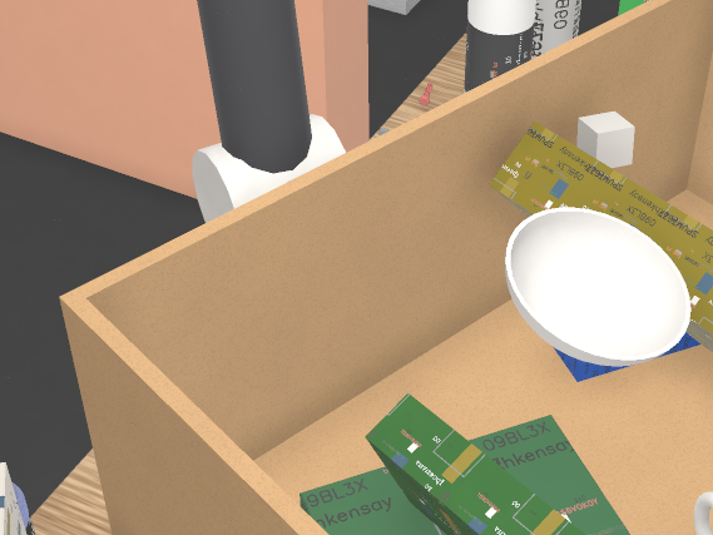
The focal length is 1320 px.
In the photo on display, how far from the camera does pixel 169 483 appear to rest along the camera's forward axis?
747 millimetres

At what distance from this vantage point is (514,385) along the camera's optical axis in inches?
39.12

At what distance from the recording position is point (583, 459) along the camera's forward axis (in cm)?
93.8

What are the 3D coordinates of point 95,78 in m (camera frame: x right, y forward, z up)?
(-0.472, 2.418, 0.343)

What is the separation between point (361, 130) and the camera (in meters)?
2.342

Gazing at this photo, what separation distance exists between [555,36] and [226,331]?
541mm

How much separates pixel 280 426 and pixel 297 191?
0.658 feet

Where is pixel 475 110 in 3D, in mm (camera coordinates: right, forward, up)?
(82, 903, 107)

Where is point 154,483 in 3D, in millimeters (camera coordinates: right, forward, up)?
(-116, 770, -124)

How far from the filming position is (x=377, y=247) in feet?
2.985

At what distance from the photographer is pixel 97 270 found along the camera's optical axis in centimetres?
234.3

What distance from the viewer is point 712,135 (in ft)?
3.664

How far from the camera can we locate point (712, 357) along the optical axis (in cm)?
101.2

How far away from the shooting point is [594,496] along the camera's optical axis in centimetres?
83.3

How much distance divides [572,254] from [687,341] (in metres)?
0.211
